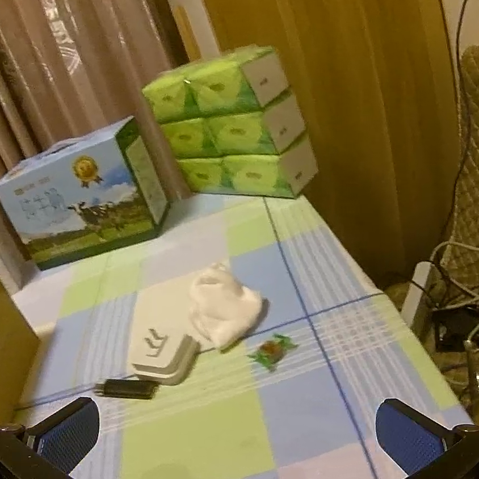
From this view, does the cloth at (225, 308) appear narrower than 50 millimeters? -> no
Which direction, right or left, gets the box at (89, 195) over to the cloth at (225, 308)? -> right
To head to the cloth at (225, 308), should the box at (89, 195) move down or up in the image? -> down
